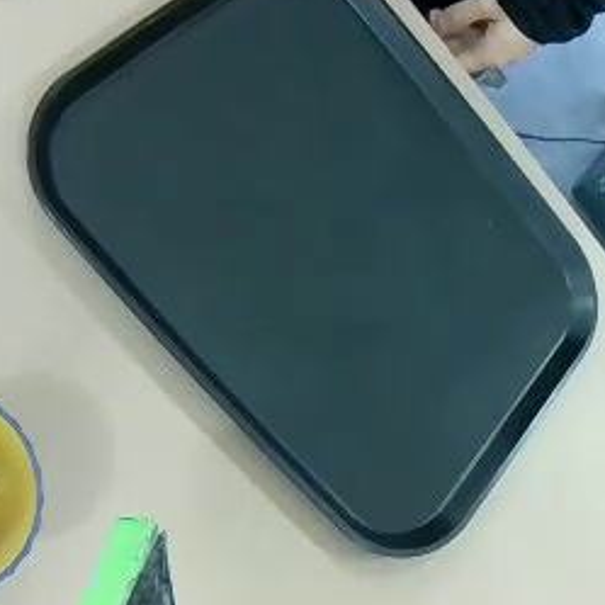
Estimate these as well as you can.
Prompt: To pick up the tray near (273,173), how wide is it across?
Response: about 34.4 cm

